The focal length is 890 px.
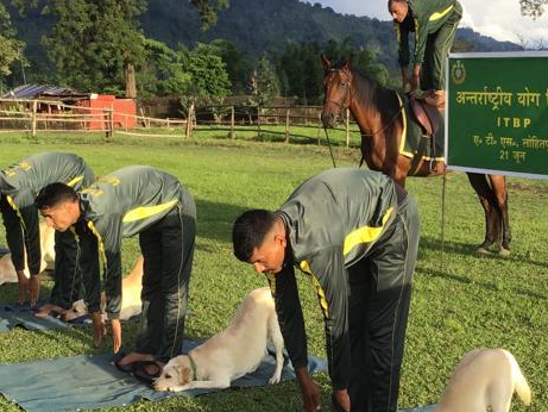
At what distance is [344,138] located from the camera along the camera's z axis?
122 feet

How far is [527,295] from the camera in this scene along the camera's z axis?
1038 centimetres

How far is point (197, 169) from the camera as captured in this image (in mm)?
27311

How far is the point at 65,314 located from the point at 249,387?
3019 millimetres

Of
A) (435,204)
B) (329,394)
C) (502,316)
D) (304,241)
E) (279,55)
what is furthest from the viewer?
(279,55)

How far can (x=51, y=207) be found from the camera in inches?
291

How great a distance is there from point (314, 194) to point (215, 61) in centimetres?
7593

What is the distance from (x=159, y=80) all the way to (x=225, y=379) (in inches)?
2974

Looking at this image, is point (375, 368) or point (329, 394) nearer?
point (375, 368)

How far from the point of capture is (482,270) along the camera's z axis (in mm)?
11855

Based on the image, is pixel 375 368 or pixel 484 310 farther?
pixel 484 310

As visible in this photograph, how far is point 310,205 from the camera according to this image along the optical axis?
5229mm

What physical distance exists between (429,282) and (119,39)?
1844 inches

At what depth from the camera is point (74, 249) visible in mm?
9801

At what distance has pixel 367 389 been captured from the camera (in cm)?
588

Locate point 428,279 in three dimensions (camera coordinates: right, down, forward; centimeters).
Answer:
(201, 95, 1140)

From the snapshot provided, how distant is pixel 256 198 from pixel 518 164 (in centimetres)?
1005

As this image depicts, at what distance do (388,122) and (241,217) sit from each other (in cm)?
697

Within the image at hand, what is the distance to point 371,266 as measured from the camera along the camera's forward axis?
19.2 feet

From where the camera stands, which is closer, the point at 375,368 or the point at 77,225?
the point at 375,368

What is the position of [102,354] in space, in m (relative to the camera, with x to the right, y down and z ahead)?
(-1.62, 1.41, 8.46)

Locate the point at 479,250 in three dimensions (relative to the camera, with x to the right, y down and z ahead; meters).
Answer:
(3.12, 0.68, 13.27)

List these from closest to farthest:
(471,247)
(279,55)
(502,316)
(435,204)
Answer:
(502,316) → (471,247) → (435,204) → (279,55)
